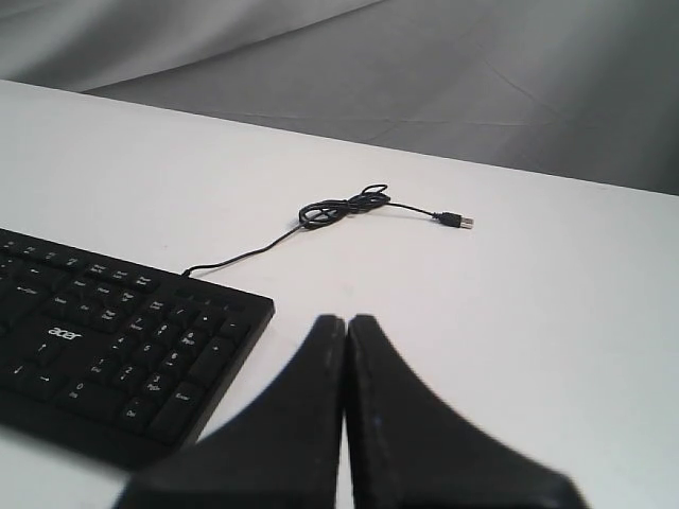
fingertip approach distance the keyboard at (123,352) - 18.2 cm
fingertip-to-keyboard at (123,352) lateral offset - left: 13.3 cm
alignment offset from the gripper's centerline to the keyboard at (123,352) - left: 13.3 cm and down: 10.9 cm
